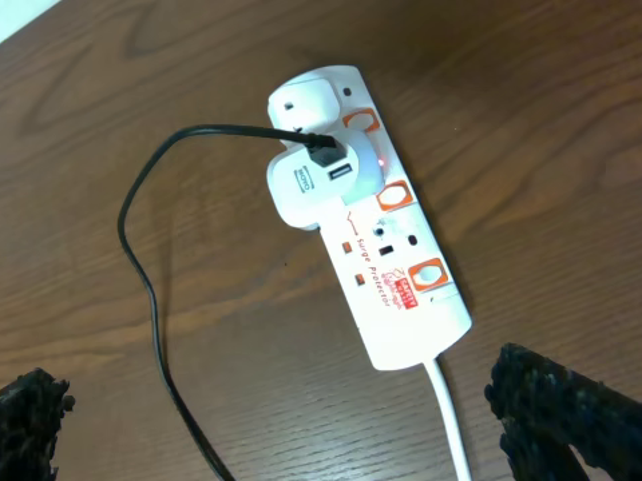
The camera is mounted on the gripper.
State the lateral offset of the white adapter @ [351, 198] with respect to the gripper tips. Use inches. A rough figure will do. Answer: 2 inches to the right
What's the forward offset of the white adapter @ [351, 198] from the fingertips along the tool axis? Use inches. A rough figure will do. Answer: about 7 inches
